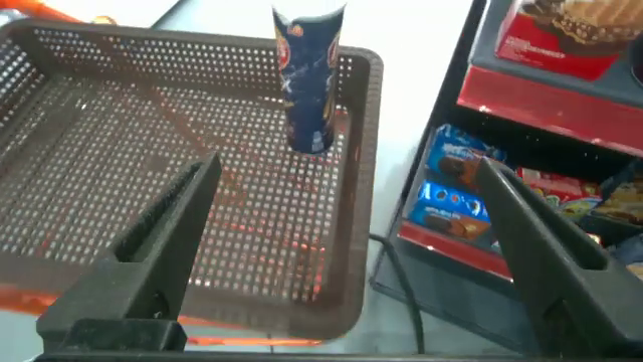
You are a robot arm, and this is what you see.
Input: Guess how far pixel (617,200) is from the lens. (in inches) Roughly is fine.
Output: Roughly 22 inches from the viewpoint.
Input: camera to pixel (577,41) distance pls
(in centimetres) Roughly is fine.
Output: It's 26 centimetres away.
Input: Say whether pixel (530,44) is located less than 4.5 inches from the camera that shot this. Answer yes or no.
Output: No.
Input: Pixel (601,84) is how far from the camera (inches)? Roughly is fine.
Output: Its depth is about 11 inches.
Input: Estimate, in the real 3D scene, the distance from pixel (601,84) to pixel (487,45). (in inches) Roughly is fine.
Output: Best guess: 4 inches.
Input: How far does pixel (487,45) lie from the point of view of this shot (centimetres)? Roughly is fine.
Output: Pixel (487,45) sits about 30 centimetres away.
